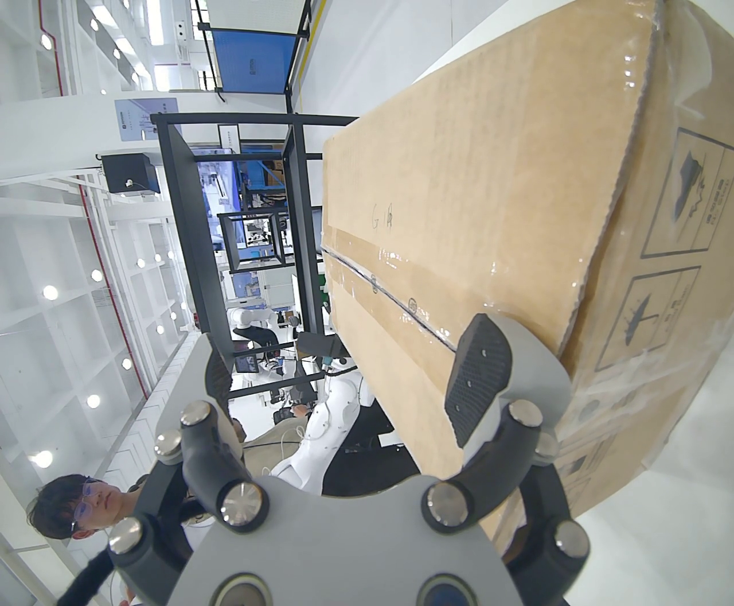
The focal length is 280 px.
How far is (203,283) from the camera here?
2.594ft

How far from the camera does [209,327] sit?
0.77 m

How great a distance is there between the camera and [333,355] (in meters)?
0.43

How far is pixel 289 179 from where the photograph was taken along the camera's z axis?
3.528 ft

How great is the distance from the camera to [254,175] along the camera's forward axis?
12.645 ft

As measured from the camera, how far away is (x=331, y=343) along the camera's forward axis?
1.401 feet

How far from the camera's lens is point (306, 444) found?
1.937 ft

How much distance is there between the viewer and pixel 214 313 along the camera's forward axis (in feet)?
2.82

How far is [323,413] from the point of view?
560 mm
